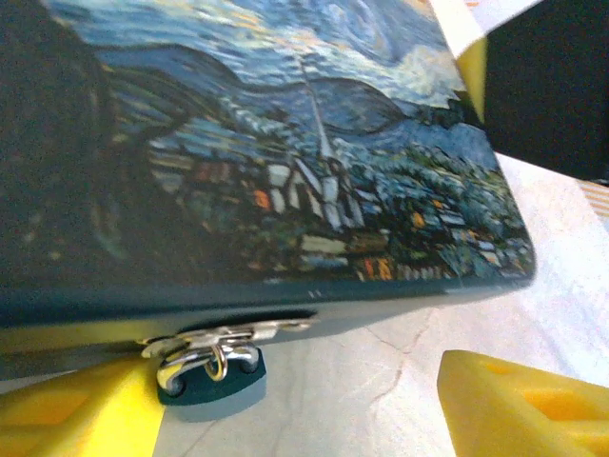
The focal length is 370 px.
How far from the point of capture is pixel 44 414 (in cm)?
7.0

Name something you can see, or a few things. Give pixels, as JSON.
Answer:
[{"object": "silver hasp", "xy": [233, 333]}, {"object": "padlock", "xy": [207, 379]}, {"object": "box", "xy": [284, 144]}]

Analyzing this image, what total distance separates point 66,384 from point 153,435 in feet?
0.084

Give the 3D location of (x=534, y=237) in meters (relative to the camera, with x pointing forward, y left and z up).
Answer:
(0.319, -0.202, -0.007)

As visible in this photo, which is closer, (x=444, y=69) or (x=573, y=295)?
(x=444, y=69)

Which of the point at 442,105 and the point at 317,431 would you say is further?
the point at 317,431

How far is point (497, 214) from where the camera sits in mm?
96

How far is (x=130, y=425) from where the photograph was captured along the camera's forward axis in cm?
7.5

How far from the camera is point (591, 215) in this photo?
46.1cm

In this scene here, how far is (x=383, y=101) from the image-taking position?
85 mm

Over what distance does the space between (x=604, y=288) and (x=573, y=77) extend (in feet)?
1.206

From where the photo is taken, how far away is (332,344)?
14.7 centimetres

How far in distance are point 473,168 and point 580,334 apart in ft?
0.926

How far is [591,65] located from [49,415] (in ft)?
0.523

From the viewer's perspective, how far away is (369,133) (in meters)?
0.078

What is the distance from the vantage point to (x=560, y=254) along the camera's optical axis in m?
0.340

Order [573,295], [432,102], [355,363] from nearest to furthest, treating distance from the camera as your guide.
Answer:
[432,102], [355,363], [573,295]

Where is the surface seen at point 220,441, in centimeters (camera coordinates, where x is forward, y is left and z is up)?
(10.9, 2.3, -6.2)
